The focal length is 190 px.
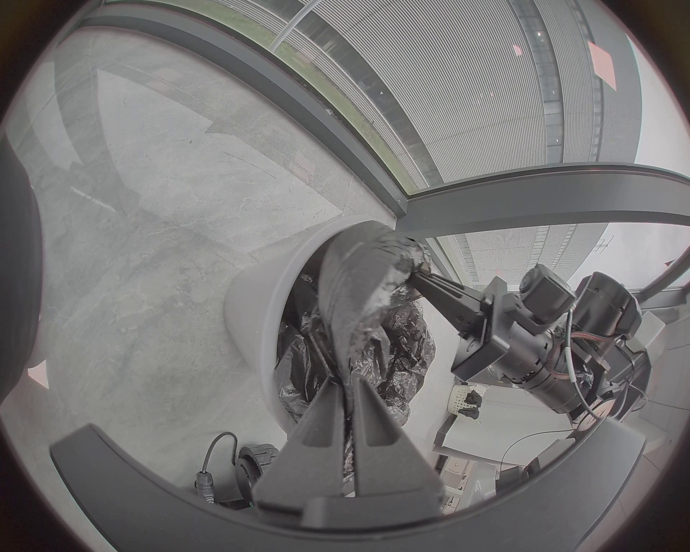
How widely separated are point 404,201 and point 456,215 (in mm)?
209

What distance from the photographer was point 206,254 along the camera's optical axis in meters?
0.260

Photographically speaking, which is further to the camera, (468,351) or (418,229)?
(418,229)

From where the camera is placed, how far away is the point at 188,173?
0.227 meters

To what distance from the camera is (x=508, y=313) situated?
0.113m

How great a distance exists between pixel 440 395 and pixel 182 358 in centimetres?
181.1

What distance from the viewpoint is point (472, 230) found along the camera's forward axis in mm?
527

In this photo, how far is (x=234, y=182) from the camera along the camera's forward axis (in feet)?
0.944

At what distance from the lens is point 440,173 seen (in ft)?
1.784

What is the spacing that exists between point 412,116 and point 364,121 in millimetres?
134

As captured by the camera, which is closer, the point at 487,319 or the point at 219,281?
the point at 487,319

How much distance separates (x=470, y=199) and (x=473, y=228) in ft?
0.319

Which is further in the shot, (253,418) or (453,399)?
(453,399)

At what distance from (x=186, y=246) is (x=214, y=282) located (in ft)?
0.244

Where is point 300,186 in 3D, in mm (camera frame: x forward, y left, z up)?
(394, 102, 206)

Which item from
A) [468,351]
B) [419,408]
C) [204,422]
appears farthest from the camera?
[419,408]

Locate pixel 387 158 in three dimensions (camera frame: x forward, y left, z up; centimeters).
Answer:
(54.4, -14.1, 39.1)

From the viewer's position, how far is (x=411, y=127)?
41.5 cm

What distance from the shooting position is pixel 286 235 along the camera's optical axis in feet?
1.216

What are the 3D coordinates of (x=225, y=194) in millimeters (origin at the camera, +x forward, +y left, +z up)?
(279, 211, 146)

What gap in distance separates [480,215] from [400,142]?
1.077ft

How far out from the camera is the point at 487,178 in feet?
1.583

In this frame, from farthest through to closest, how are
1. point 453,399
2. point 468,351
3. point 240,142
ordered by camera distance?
point 453,399, point 240,142, point 468,351
